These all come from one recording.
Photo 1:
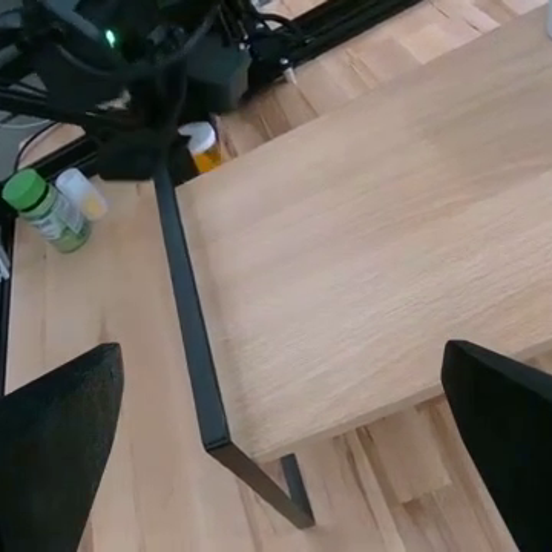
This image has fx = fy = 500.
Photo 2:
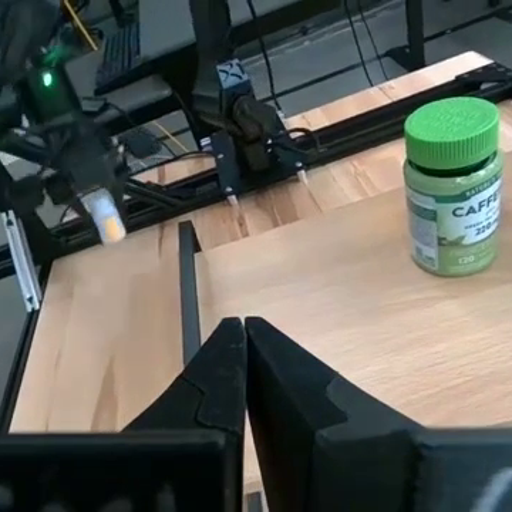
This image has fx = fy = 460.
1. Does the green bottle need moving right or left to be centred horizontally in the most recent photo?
left
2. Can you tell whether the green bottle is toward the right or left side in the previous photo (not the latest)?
left
